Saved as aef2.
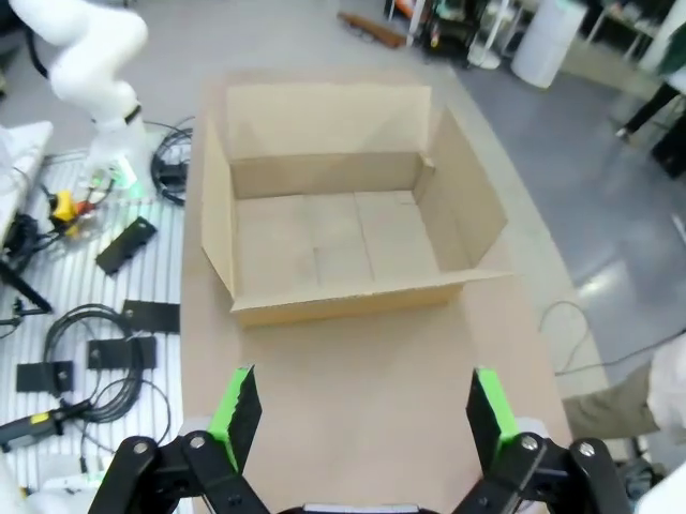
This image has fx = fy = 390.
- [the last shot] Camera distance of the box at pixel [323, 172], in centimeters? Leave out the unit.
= 67
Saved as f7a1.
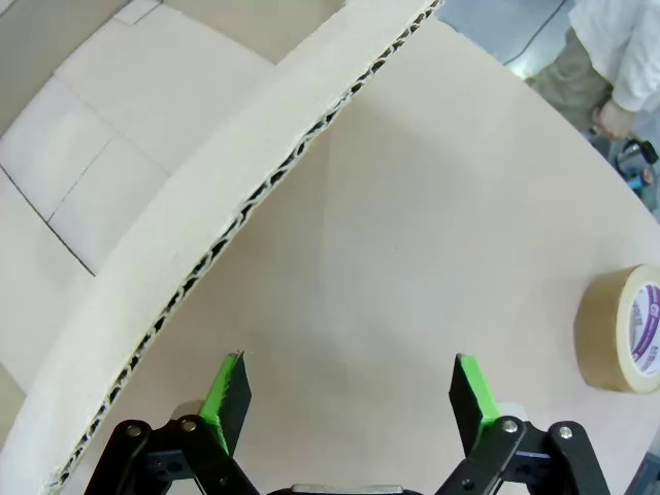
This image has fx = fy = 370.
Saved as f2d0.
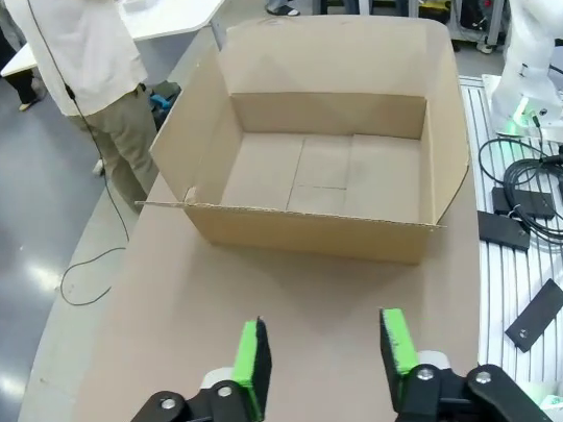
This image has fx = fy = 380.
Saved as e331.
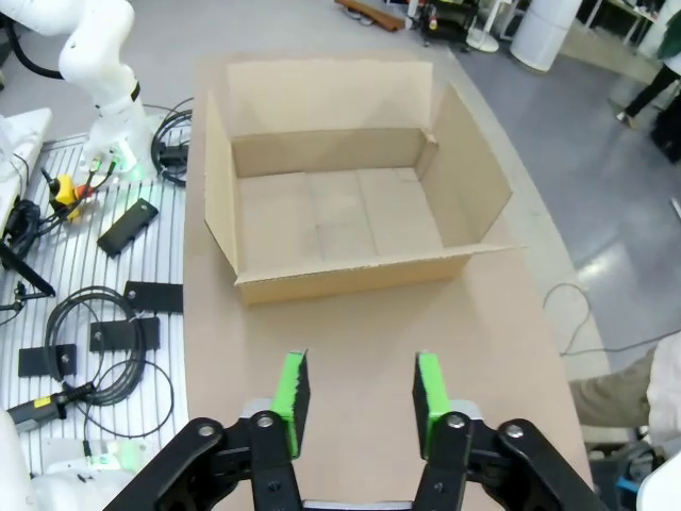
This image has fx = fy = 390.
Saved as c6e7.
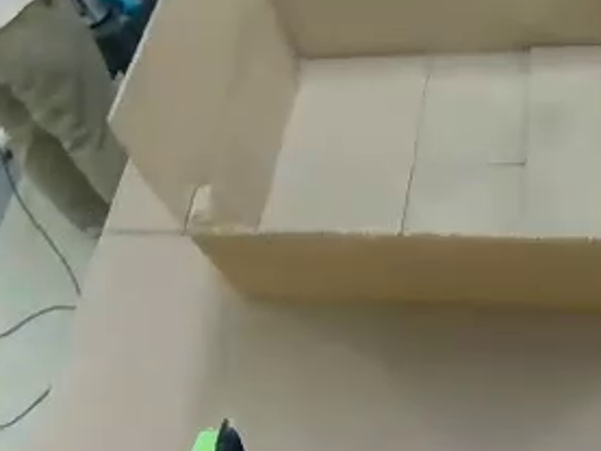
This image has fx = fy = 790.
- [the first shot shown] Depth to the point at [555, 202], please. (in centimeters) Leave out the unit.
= 212
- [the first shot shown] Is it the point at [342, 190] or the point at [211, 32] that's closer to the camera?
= point at [342, 190]
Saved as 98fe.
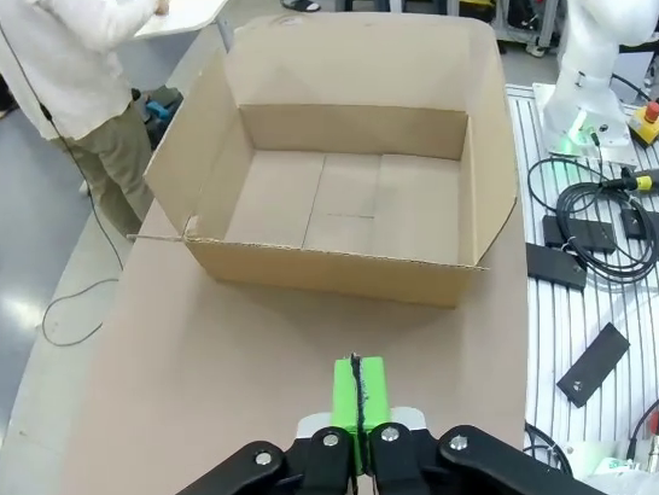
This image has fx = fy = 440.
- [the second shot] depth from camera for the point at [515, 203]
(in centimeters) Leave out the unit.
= 28
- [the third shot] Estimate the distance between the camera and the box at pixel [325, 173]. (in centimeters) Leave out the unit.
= 66
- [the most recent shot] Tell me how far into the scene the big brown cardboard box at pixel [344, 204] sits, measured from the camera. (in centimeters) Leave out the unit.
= 65
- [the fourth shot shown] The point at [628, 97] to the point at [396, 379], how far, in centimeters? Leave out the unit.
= 435
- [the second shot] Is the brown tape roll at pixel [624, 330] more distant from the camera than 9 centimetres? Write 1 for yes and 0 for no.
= 1
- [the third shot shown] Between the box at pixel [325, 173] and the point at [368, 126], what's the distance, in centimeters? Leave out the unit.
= 12
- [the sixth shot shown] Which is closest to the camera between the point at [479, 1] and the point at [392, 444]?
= point at [392, 444]
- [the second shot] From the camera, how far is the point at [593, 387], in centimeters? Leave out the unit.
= 26
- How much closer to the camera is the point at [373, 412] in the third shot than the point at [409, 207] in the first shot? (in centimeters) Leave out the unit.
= 30
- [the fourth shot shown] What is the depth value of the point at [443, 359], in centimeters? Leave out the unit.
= 56
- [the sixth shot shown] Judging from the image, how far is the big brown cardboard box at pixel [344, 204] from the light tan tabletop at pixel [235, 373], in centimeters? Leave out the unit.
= 29
